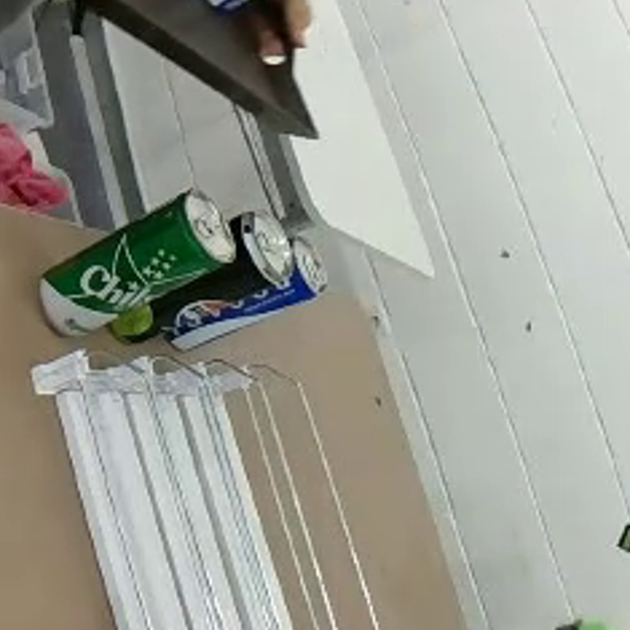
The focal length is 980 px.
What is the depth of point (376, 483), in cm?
106.5
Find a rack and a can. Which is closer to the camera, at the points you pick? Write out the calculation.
Rack: pixel (199, 457), depth ≈ 73.2 cm
Can: pixel (175, 242), depth ≈ 58.5 cm
Depths: 58.5 < 73.2
Closer: can
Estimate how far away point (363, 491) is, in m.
1.025
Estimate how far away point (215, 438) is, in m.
0.766
